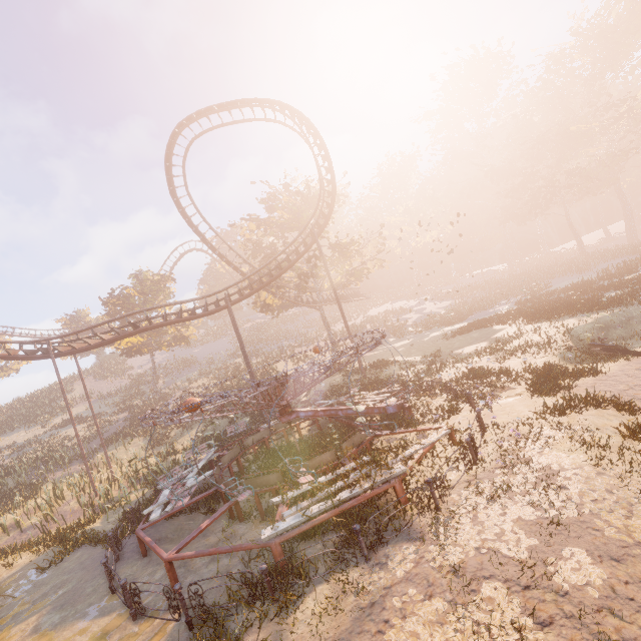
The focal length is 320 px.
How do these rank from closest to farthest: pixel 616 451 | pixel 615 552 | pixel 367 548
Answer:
pixel 615 552 < pixel 367 548 < pixel 616 451

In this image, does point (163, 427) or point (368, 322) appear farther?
point (368, 322)

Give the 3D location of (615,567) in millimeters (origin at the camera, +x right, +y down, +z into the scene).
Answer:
(4407, 3689, 4789)

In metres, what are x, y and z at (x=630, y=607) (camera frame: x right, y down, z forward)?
(4.11, 3.80, 4.25)

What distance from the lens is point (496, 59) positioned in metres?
56.4

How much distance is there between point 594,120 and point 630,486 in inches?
2528

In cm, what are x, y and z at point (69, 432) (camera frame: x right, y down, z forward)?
(-2865, 1275, 3659)

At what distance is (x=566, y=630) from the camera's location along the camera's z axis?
4.18 meters

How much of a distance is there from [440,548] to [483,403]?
704 centimetres

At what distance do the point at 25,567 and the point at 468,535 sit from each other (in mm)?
16666

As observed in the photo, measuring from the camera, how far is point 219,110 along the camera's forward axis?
77.0ft

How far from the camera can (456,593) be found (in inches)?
205

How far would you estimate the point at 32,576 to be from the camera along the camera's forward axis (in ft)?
37.9

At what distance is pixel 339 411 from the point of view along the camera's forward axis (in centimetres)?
1358

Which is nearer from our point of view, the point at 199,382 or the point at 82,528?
the point at 82,528

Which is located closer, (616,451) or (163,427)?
(616,451)

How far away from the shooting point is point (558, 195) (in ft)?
159

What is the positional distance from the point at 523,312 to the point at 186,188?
2950 centimetres

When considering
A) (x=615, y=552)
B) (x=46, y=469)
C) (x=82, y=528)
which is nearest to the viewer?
(x=615, y=552)

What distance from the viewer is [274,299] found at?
34062 mm

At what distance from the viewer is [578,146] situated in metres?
47.7

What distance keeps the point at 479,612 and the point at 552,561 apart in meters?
1.50

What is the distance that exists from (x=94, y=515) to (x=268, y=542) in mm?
14553
